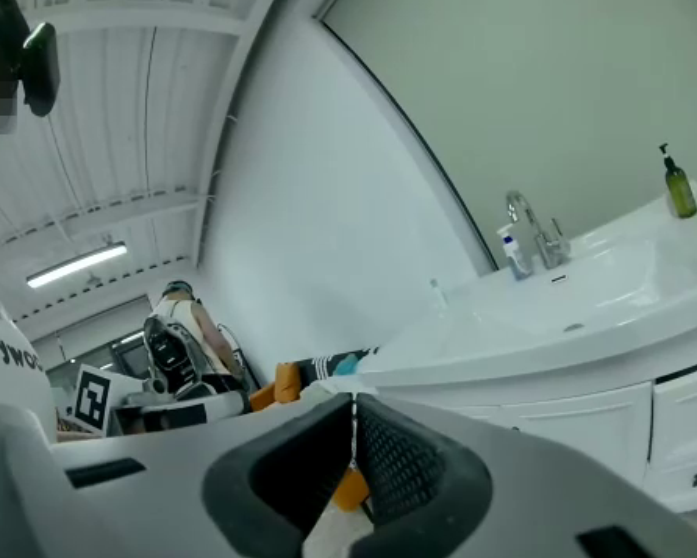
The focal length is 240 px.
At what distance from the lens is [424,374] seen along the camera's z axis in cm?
46.0

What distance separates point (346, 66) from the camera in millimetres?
855

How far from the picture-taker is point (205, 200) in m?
2.345

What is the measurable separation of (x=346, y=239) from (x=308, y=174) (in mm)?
432

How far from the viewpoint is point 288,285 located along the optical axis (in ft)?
5.697

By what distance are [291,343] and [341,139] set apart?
5.473 ft

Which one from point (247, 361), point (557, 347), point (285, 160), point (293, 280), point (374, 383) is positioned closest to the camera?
point (557, 347)

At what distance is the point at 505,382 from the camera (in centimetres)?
36.2

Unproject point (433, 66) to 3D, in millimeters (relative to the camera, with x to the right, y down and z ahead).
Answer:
(348, -897, 750)

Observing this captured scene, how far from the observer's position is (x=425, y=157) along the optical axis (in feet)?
2.946

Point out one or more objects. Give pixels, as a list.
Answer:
- cabinet doors (574,430)

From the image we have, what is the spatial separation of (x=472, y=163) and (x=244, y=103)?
1679 millimetres

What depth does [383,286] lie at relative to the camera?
1.114m

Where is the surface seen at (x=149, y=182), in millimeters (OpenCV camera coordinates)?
(-1963, -934, 1837)

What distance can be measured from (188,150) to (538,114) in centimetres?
256.9

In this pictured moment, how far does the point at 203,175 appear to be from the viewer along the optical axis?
1.998 metres

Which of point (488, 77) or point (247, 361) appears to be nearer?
point (488, 77)

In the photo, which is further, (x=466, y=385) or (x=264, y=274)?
(x=264, y=274)
